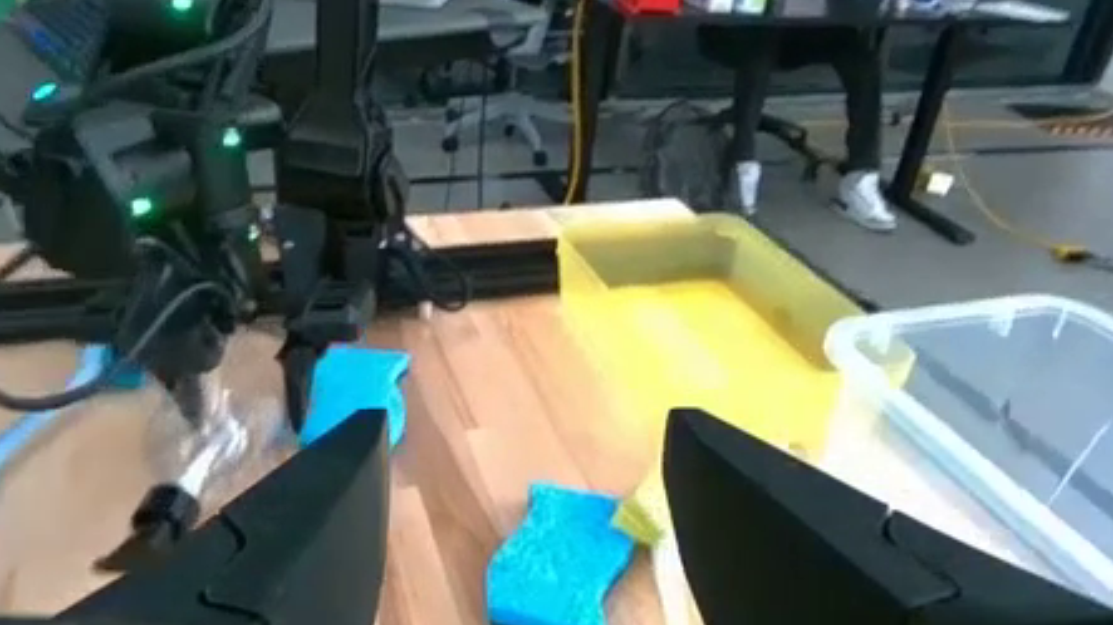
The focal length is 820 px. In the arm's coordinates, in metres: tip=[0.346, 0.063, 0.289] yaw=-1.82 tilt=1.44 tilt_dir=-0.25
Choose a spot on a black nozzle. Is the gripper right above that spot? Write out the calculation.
Black nozzle: at (159, 510)
Spot straight below the gripper: below the picture
Gap right in the picture ≈ -0.177 m
Gap up in the picture ≈ 0.247 m
Picture right, in the arm's axes = (cos(yaw), sin(yaw)) = (cos(-1.82), sin(-1.82)) = (-0.247, -0.969)
Picture up, in the arm's axes = (-sin(yaw), cos(yaw)) = (0.969, -0.247)
Move = gap right · picture right + gap up · picture up = -0.177 · (-0.247, -0.969) + 0.247 · (0.969, -0.247) = (0.283, 0.111) m
Target = tip + move = (0.346, 0.063) + (0.283, 0.111) = (0.629, 0.174) m
Length of the move = √(0.283² + 0.111²) = 0.304 m
Lined up (within 0.02 m)? 0.304 ≥ 0.02, so no
